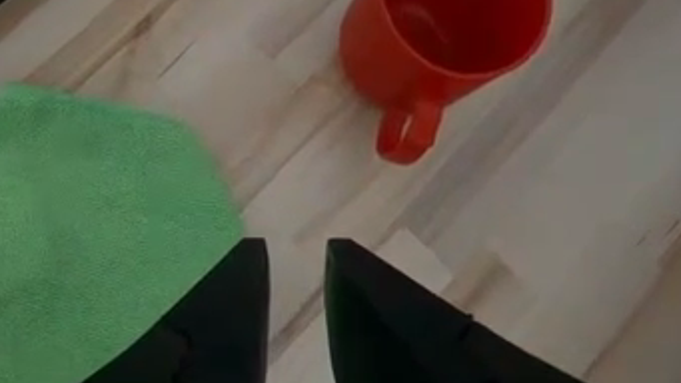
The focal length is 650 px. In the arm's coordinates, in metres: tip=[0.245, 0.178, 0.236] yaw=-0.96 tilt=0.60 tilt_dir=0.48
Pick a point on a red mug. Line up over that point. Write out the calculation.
Red mug: pixel (446, 20)
Spot straight below the gripper: (226, 311)
Offset right in the image ≈ 0.125 m
Offset up in the image ≈ 0.165 m
Image right, in the arm's axes = (cos(yaw), sin(yaw)) = (cos(-0.96), sin(-0.96)) = (0.574, -0.819)
Image up, in the arm's axes = (-sin(yaw), cos(yaw)) = (0.819, 0.574)
Move = offset right · image right + offset up · image up = 0.125 · (0.574, -0.819) + 0.165 · (0.819, 0.574) = (0.207, -0.008) m
Target = tip + move = (0.245, 0.178) + (0.207, -0.008) = (0.452, 0.170) m
Length of the move = √(0.207² + (-0.008)²) = 0.207 m
Already lined up (within 0.02 m)? 0.207 ≥ 0.02, so no
